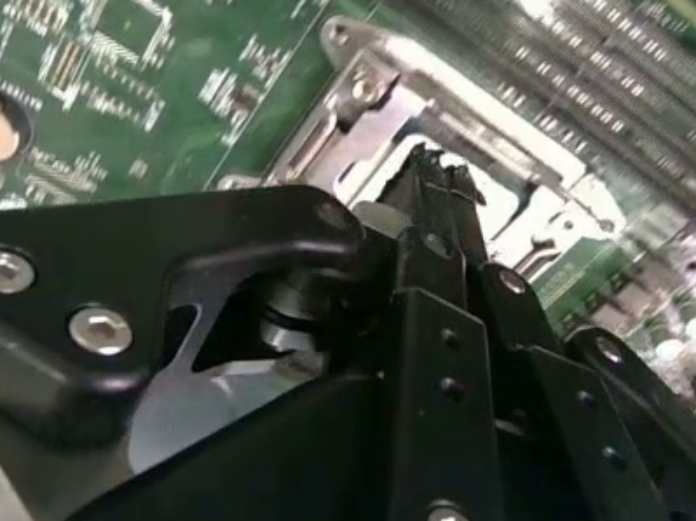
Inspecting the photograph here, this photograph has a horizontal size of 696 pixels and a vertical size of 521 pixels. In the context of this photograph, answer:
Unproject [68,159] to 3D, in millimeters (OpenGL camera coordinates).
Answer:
(-80, 29, -203)

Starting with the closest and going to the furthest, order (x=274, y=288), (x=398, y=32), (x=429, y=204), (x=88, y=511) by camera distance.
1. (x=88, y=511)
2. (x=274, y=288)
3. (x=429, y=204)
4. (x=398, y=32)

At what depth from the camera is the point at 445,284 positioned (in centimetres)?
11.2

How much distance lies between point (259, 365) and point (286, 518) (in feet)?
0.147

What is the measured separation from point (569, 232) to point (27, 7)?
0.515 ft

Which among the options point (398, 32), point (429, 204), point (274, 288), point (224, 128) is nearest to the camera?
point (274, 288)

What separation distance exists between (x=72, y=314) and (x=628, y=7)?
0.479 feet

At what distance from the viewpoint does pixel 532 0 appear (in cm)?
16.2

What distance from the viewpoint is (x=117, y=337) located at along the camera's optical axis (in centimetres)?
7.2

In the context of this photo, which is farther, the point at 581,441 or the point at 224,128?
the point at 224,128

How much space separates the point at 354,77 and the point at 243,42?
0.099ft

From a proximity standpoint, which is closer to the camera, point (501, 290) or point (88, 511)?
point (88, 511)

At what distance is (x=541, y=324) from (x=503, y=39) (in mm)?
85

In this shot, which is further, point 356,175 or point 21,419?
point 356,175

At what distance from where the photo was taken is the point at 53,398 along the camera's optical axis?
0.068 meters

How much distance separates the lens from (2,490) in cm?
6.7

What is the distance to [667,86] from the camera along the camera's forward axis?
0.171 metres

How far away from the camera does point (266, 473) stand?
70mm

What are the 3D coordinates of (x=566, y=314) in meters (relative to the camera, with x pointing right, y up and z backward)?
(0.070, -0.017, -0.219)

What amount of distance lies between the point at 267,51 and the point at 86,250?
0.364 ft

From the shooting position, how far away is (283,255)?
10.0 cm

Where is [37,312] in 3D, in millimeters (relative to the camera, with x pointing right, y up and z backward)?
(-31, -5, -71)

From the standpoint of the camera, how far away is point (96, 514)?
59 millimetres
